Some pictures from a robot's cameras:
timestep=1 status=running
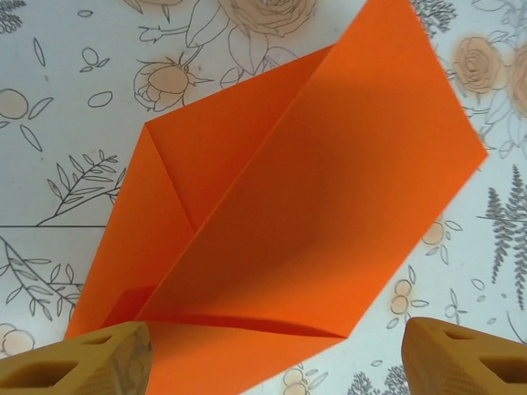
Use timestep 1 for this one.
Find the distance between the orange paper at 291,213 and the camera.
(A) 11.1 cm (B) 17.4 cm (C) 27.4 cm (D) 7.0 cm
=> (A)
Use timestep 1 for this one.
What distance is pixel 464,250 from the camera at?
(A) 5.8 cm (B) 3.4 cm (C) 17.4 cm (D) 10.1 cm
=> (C)
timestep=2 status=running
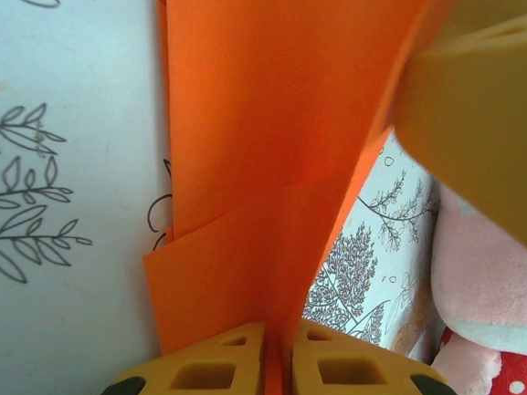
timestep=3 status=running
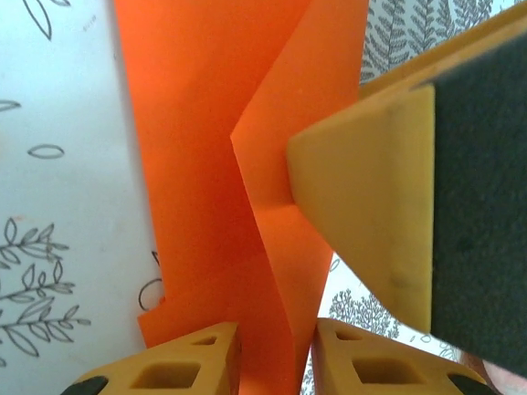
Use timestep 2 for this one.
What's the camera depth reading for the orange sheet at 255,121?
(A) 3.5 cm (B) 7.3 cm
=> (B)
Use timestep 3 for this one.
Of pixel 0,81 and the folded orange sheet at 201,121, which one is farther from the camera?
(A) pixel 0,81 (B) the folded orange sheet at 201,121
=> (B)
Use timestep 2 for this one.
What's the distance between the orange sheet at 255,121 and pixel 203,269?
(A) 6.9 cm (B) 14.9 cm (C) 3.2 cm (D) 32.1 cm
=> (C)
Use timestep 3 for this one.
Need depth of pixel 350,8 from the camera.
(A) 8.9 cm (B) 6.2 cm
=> (A)
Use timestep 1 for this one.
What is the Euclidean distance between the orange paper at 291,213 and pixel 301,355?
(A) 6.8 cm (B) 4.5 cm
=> (A)
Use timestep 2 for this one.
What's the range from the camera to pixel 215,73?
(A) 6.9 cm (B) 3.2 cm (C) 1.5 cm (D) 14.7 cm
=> (A)
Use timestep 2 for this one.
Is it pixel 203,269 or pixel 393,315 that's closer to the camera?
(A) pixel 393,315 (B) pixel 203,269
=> (B)
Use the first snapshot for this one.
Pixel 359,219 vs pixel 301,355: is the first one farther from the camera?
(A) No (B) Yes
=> (A)
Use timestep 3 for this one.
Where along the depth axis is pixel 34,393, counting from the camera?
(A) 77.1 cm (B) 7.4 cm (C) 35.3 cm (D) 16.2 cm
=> (B)
